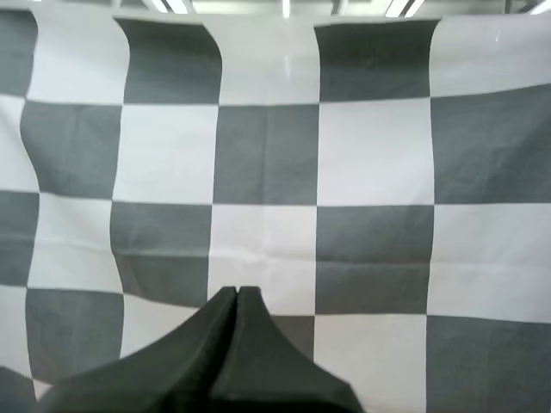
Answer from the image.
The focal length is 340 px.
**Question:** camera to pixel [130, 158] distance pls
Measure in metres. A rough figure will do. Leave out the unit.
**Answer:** 0.50

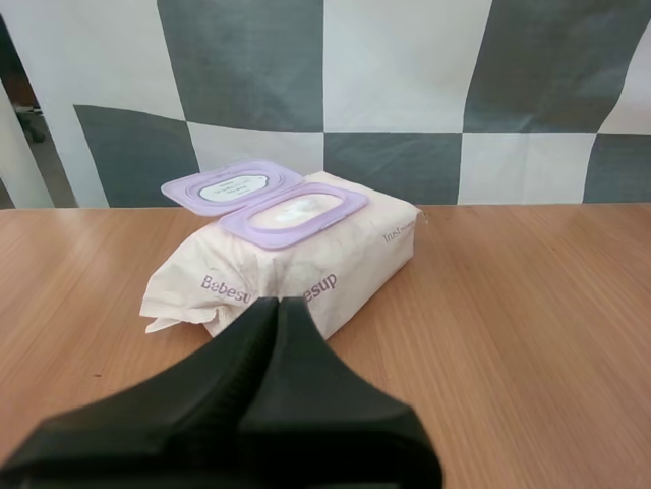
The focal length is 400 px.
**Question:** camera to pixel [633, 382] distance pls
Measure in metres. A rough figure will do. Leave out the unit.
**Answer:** 0.26

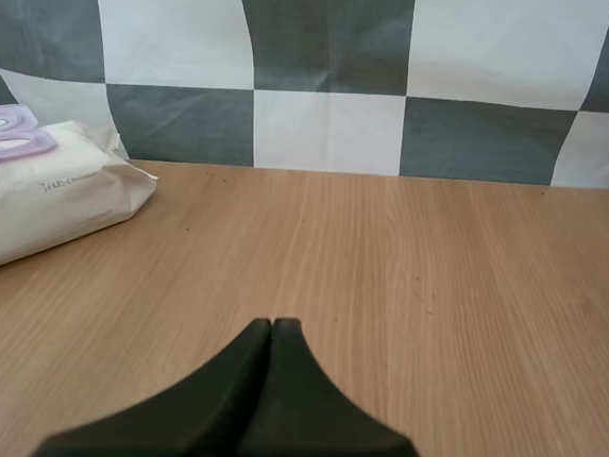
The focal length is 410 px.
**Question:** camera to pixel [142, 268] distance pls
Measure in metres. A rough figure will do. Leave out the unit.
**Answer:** 0.32

